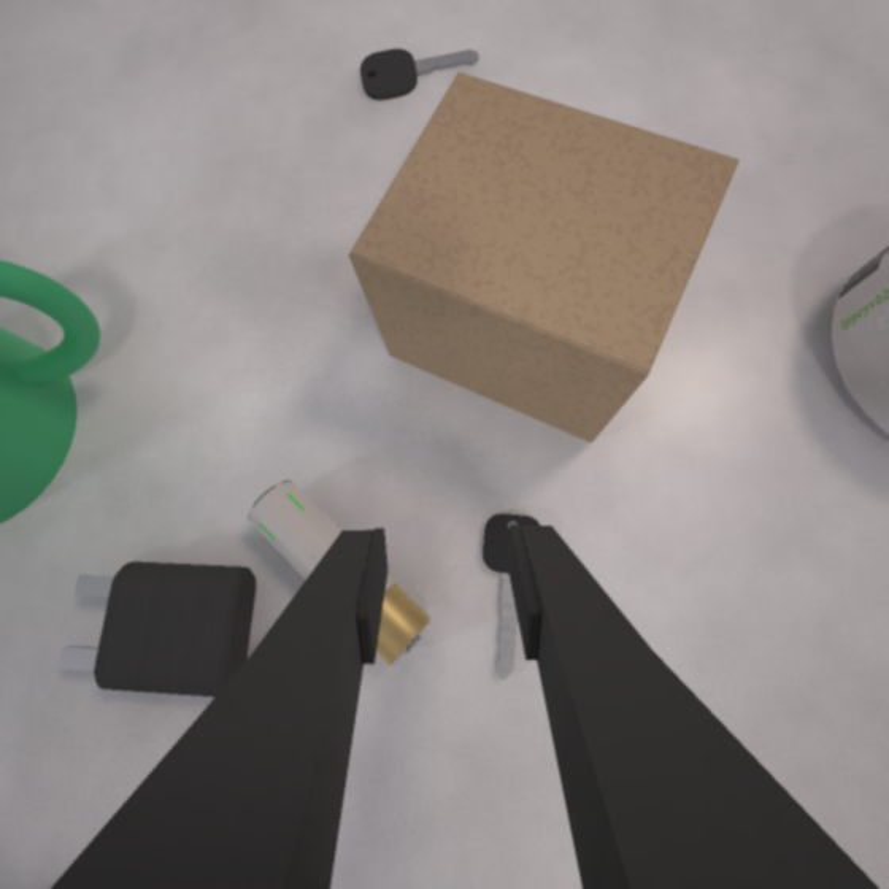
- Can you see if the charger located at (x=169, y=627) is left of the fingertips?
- yes
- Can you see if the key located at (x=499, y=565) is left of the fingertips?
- no
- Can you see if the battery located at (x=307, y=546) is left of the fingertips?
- yes
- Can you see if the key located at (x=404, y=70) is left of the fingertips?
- yes
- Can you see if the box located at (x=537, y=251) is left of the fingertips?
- no
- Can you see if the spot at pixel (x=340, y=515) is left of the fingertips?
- yes
